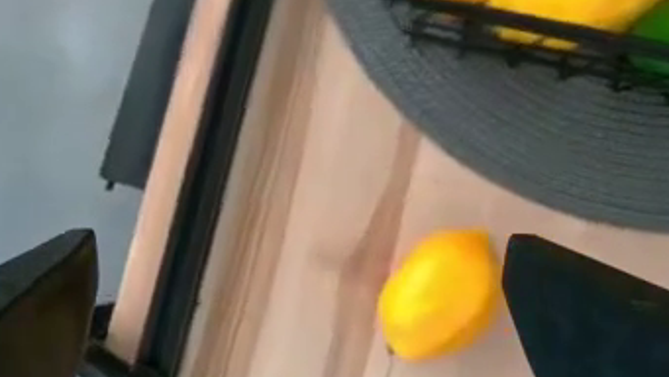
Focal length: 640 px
Q: Trimming one side off the image so that the round grey disc is cut out, which side goes, the left or right?
A: Right
Q: Should a rope on the round grey disc be pulled rightwards to centre it in the frame?
A: No
